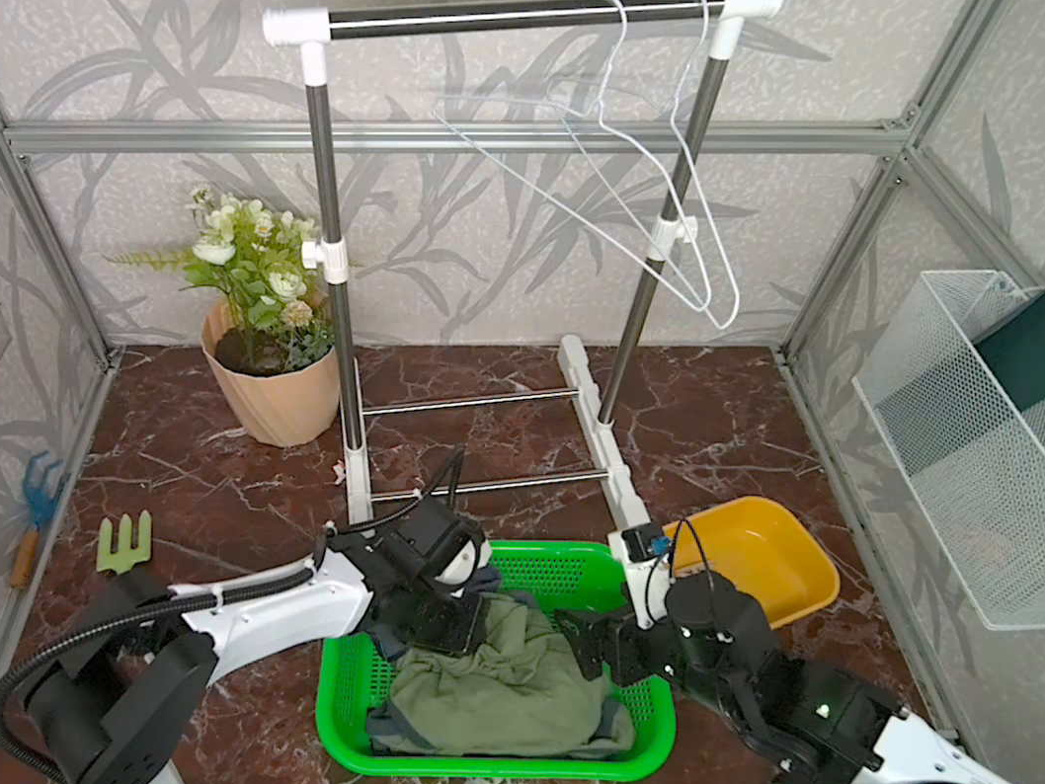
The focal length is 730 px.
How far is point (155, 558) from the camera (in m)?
0.983
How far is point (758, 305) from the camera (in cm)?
121.5
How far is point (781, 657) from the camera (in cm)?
57.8
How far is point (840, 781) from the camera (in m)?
0.526
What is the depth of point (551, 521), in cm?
102.2
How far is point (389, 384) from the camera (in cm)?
118.9
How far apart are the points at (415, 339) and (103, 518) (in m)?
0.570
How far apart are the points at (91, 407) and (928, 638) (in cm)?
128.0
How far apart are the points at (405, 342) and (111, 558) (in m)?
0.573
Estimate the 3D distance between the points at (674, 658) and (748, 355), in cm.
74.6
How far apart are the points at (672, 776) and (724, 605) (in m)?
0.359
